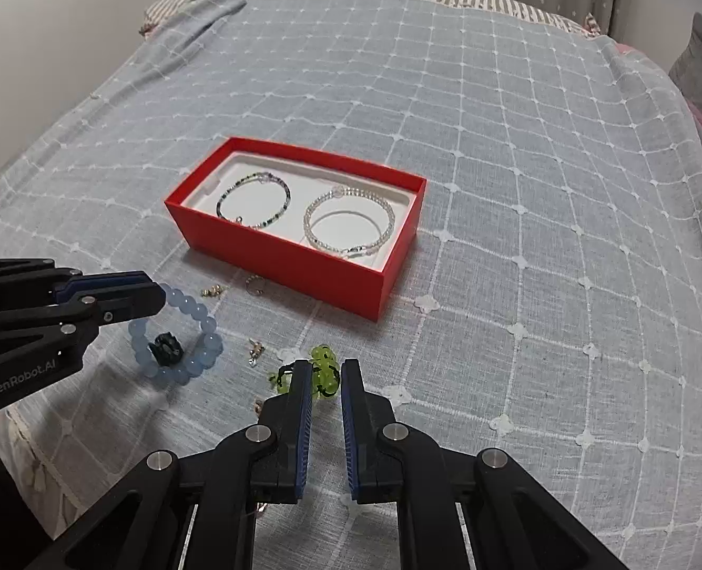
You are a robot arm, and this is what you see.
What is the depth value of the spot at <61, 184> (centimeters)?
34.1 cm
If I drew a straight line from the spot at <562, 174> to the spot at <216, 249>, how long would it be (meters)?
0.400 m
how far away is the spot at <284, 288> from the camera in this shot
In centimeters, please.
23.7 cm
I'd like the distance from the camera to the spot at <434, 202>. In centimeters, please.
28.9 cm
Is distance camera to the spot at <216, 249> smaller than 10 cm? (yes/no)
no
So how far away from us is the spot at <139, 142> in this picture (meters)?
0.382 m
